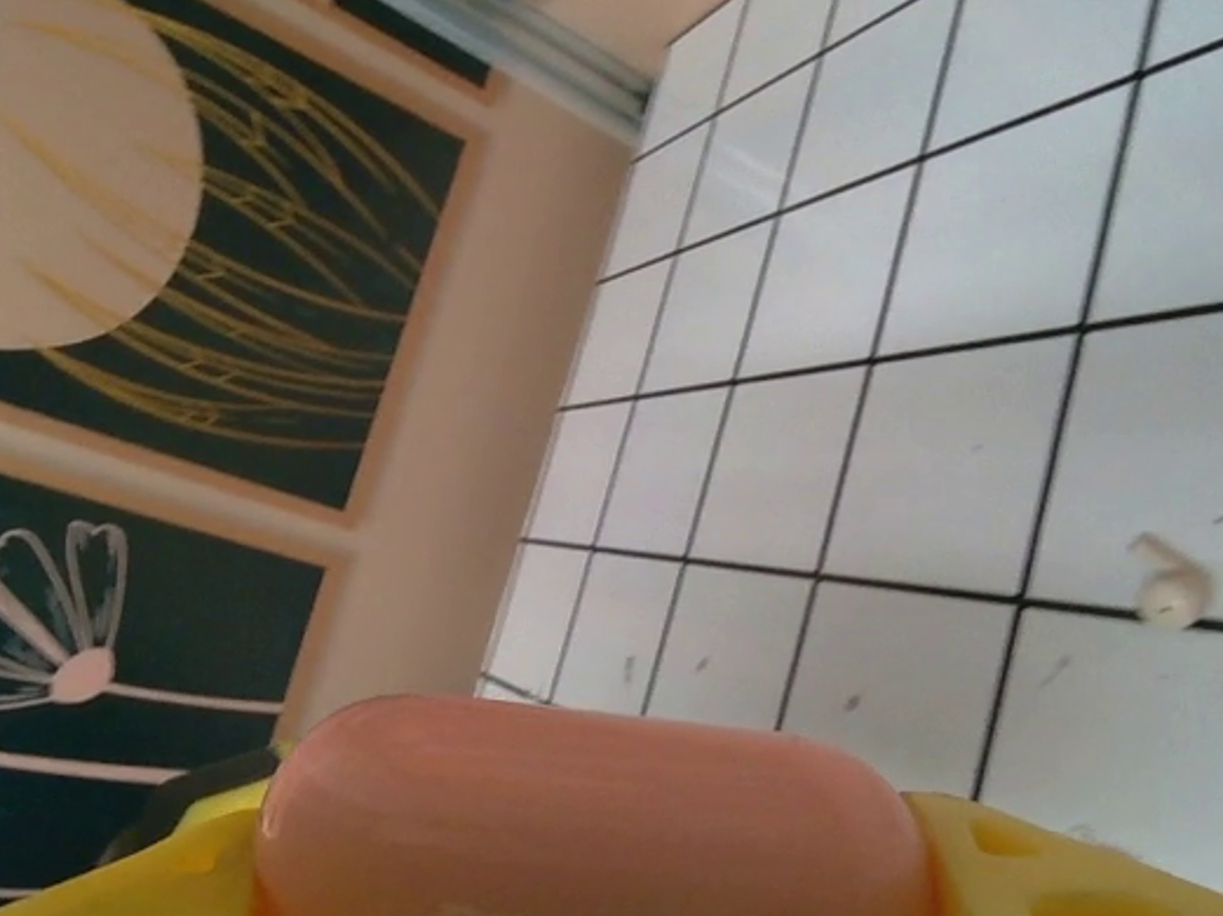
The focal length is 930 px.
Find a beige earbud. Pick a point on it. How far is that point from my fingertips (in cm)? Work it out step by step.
Where the fingertips would meet: at (590, 864), depth ≈ 9.3 cm
Beige earbud: at (1177, 593), depth ≈ 26.8 cm
Forward = object depth − fingertip depth = 26.8 − 9.3 = 17.5 cm
Right of the fingertips ≈ 17.5 cm
Down from the fingertips ≈ -1.4 cm
Straight-line distance = √(forward² + right² + down²) = √(17.5² + 17.5² + (-1.4)²) = 24.8 cm
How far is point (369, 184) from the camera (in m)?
0.69
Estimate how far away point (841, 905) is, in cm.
7.2
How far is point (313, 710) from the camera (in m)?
0.69
